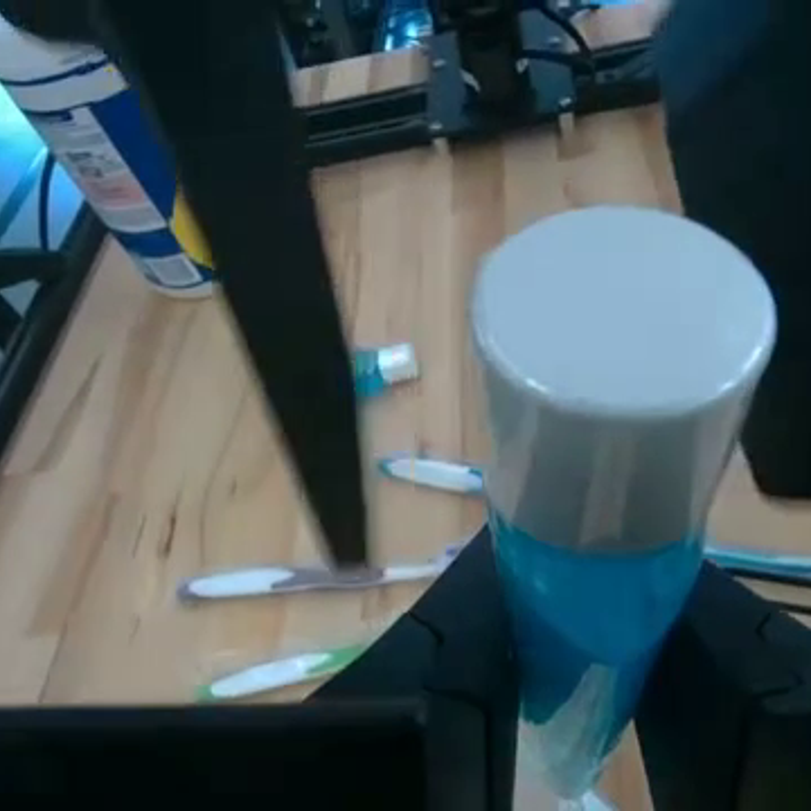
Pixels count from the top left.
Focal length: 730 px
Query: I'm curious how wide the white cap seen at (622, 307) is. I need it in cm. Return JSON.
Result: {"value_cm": 1.8}
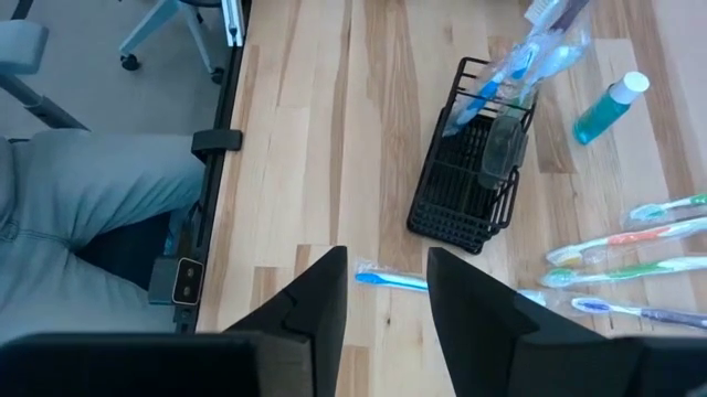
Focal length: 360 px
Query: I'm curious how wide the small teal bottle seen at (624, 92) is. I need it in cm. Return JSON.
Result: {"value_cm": 2.5}
